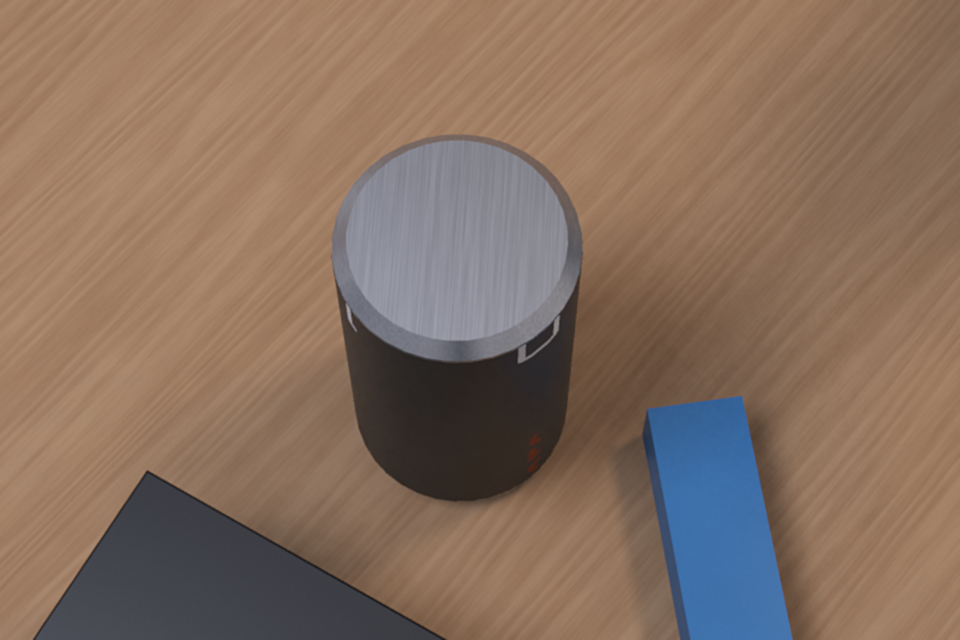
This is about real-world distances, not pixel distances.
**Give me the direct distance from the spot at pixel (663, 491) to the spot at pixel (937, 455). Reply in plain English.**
The vector from the spot at pixel (663, 491) to the spot at pixel (937, 455) has a length of 9.2 centimetres.

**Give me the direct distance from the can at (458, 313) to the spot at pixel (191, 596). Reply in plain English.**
The vector from the can at (458, 313) to the spot at pixel (191, 596) has a length of 10.5 centimetres.

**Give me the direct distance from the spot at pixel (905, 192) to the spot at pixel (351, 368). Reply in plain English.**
The vector from the spot at pixel (905, 192) to the spot at pixel (351, 368) has a length of 20.6 centimetres.

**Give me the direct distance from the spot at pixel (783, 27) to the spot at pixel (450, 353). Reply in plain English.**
The vector from the spot at pixel (783, 27) to the spot at pixel (450, 353) has a length of 23.5 centimetres.

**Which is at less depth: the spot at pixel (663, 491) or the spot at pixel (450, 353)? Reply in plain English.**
The spot at pixel (663, 491) and the spot at pixel (450, 353) differ in depth, and the closer of them is the spot at pixel (450, 353).

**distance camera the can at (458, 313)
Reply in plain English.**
The z-distance from the camera to the can at (458, 313) is 54.3 centimetres.

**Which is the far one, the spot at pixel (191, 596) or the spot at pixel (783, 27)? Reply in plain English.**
Of the spot at pixel (191, 596) and the spot at pixel (783, 27), the more remote from the camera is the spot at pixel (783, 27).

